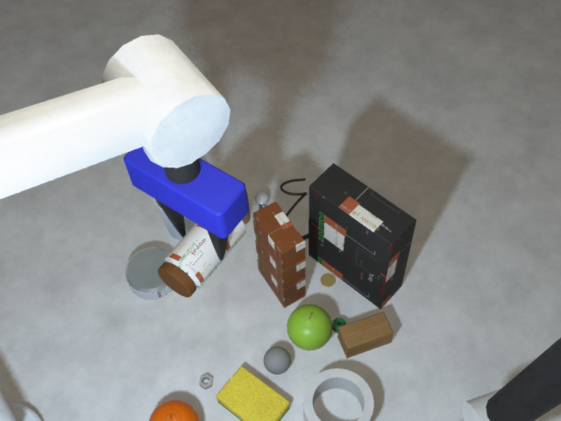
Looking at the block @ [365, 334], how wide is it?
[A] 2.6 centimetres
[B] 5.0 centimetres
[B]
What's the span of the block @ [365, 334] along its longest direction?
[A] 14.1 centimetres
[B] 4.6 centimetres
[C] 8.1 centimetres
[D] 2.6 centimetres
[C]
